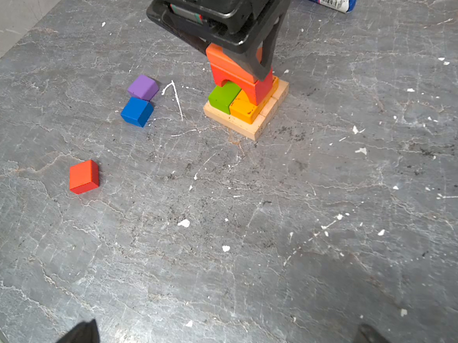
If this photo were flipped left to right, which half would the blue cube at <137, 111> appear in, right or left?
Right.
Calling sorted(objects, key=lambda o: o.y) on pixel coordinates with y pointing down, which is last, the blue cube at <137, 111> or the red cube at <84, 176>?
The red cube.
